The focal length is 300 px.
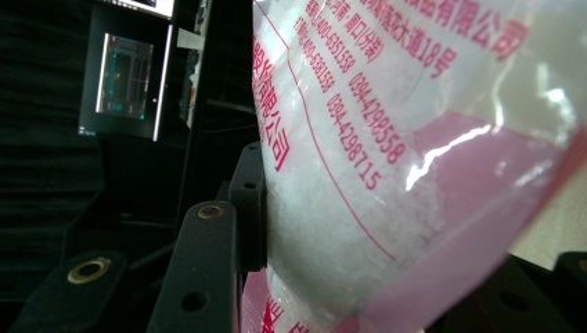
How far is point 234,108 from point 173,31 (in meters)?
0.714

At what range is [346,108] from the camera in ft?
0.245

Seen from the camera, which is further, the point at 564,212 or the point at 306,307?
the point at 564,212

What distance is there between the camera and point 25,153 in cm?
243.3

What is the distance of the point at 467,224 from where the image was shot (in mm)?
55

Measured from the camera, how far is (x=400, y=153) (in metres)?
0.064

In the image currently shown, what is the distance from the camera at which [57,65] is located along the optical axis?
2.354 m

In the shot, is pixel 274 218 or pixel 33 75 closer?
pixel 274 218

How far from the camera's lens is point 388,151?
0.215 feet

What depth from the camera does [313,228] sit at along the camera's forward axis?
7.6cm

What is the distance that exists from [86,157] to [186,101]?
1288mm

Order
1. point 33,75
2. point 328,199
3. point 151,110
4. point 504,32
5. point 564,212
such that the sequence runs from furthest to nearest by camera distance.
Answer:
point 33,75, point 151,110, point 564,212, point 328,199, point 504,32

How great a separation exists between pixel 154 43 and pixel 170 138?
2.025ft

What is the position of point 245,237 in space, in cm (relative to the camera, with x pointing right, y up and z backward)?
(-1.4, -2.0, -8.6)

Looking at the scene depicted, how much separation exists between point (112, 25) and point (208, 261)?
218.3 centimetres

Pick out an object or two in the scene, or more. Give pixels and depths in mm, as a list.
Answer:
- bag (386, 172): 65 mm

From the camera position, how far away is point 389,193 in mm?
64

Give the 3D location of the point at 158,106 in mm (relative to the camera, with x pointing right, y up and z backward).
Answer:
(-872, 391, -1935)
